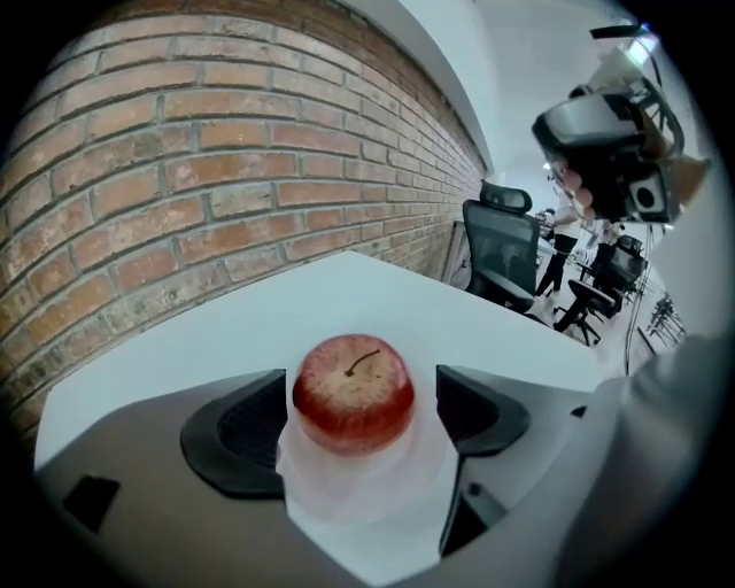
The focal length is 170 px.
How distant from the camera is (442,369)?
0.248 feet

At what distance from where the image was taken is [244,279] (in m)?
0.289

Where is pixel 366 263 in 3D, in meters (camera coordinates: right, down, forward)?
(0.001, -0.064, 0.401)

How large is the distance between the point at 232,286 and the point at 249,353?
165mm

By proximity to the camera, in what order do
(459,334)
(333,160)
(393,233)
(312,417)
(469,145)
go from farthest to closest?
(469,145) → (393,233) → (333,160) → (459,334) → (312,417)

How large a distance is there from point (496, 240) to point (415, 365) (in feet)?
2.995

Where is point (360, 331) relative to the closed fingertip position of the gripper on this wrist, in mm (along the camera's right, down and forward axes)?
(-16, 0, 112)

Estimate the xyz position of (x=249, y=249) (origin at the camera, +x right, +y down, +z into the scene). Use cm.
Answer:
(-21.5, -7.6, 28.0)

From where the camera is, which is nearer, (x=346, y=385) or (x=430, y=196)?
(x=346, y=385)

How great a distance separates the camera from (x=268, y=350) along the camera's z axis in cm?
18.8

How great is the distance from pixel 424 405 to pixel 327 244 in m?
0.388

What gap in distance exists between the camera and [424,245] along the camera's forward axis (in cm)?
91.3

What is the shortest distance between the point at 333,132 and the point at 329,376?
0.458 meters

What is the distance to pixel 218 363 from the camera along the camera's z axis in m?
0.161

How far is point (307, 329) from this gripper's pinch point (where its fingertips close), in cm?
14.2

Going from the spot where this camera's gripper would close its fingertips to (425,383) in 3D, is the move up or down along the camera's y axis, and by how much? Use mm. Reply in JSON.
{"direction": "down", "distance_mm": 42}

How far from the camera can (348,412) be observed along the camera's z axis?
0.189ft

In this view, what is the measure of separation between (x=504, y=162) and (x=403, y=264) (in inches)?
106.34

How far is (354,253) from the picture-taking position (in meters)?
0.457

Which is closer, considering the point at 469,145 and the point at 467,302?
the point at 467,302

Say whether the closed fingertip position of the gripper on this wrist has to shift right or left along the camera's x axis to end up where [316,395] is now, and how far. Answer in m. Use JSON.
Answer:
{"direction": "left", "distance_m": 0.028}

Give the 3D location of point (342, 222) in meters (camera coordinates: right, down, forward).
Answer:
(-0.061, -0.178, 0.429)

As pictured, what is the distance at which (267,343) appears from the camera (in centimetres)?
19.6

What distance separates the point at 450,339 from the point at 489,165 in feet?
8.594

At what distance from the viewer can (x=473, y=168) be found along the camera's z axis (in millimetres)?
1324

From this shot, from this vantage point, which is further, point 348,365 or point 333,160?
point 333,160

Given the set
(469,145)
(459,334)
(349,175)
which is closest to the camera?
(459,334)
